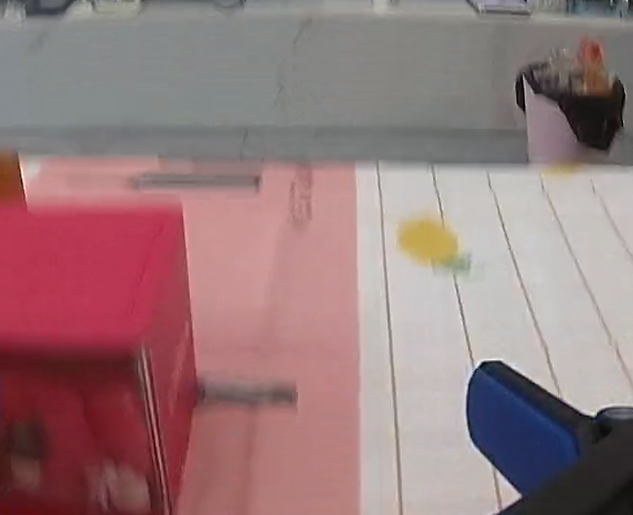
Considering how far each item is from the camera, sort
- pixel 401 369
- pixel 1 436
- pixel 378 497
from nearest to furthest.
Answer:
pixel 1 436, pixel 378 497, pixel 401 369

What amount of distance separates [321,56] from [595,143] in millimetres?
678

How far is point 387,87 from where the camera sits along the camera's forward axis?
5.685 feet

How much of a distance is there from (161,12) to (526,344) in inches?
59.05

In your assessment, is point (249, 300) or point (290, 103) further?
point (290, 103)

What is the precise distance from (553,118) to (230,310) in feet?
3.780

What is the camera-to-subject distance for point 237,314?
0.463 m

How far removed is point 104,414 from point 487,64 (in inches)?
62.41

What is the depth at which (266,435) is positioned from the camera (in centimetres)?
37.2

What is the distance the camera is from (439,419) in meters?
0.382

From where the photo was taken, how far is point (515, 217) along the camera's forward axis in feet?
1.867

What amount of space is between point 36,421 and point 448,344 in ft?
0.816

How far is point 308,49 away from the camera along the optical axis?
1695mm

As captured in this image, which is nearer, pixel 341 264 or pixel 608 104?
pixel 341 264

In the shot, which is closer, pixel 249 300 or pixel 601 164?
pixel 249 300

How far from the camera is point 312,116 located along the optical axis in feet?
5.829

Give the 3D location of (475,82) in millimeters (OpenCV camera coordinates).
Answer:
(391, -416, 1719)

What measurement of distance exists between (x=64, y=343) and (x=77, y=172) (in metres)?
0.410

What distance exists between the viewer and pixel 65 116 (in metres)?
1.795

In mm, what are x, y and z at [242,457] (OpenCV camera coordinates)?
(-35, 101, 358)

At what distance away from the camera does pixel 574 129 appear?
55.43 inches

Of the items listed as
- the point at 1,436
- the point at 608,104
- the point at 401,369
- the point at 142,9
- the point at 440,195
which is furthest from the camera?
the point at 142,9

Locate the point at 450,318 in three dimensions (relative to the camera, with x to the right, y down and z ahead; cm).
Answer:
(8.5, 3.9, 46.2)
